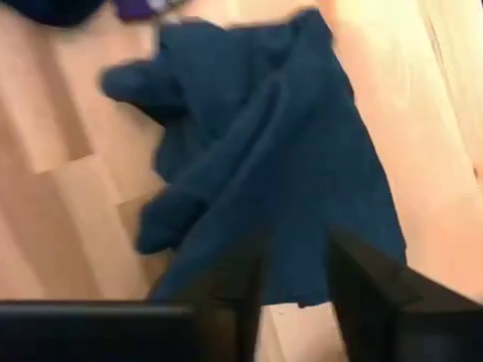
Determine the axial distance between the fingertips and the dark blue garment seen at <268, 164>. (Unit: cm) Looks like 11.9 cm.
